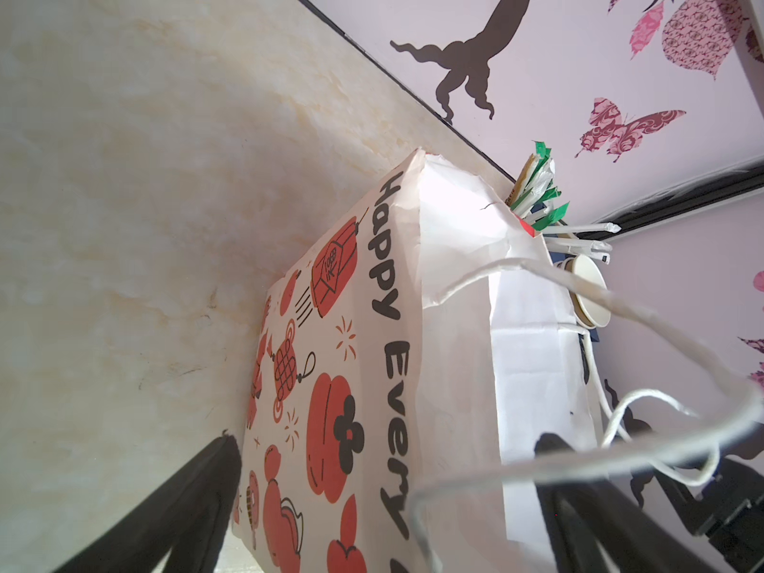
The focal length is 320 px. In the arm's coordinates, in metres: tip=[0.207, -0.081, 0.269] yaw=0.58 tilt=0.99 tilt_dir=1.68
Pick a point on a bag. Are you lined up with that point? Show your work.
Bag: pixel (399, 390)
Where the gripper would land if lowered straight down: (223, 425)
Offset right in the image ≈ 0.018 m
Offset up in the image ≈ 0.018 m
Image right, in the arm's axes = (cos(yaw), sin(yaw)) = (cos(0.58), sin(0.58)) = (0.836, 0.548)
Image up, in the arm's axes = (-sin(yaw), cos(yaw)) = (-0.548, 0.836)
Move = offset right · image right + offset up · image up = 0.018 · (0.836, 0.548) + 0.018 · (-0.548, 0.836) = (0.005, 0.025) m
Goal = tip + move = (0.207, -0.081) + (0.005, 0.025) = (0.212, -0.056) m
Distance to move = √(0.005² + 0.025²) = 0.025 m
Lined up (within 0.02 m)? 0.025 ≥ 0.02, so no
